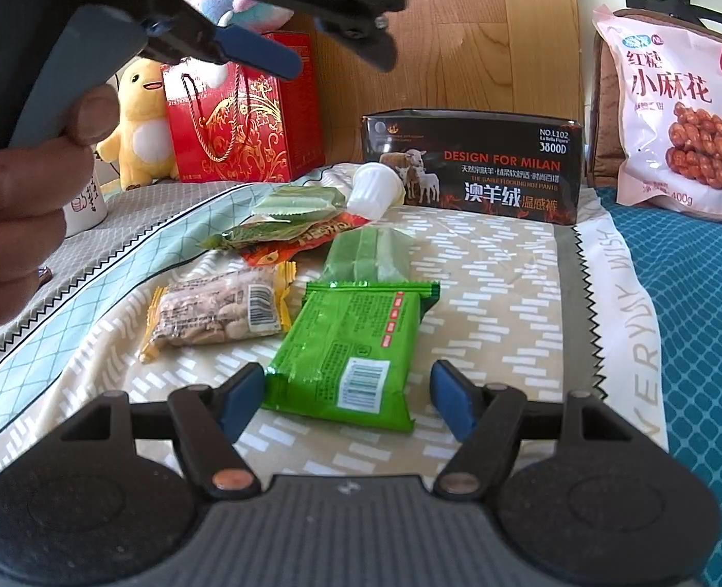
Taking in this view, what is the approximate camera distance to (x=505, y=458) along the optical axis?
0.063 meters

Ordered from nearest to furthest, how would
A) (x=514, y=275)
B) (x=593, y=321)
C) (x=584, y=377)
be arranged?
(x=584, y=377), (x=593, y=321), (x=514, y=275)

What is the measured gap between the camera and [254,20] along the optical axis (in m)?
0.356

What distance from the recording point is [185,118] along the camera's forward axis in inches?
18.21

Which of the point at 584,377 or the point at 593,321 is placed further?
the point at 593,321

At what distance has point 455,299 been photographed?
209mm

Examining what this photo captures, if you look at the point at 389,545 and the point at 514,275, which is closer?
the point at 389,545

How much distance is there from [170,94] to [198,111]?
6.4cm

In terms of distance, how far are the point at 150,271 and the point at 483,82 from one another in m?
0.421

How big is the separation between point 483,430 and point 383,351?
2.63 inches

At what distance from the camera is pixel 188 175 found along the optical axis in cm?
51.4

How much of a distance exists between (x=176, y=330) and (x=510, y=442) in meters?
0.178

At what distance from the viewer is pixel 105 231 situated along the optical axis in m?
0.361

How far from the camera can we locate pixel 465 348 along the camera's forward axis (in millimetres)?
175

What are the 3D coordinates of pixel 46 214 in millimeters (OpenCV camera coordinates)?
(-82, -20, 74)

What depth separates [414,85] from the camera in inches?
17.32

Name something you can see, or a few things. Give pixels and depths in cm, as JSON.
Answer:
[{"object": "green packet", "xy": [351, 347], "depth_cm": 14.0}, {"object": "nut pouch", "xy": [217, 311], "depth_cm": 19.3}]

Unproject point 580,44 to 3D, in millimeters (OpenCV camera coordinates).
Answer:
(262, -286, 322)
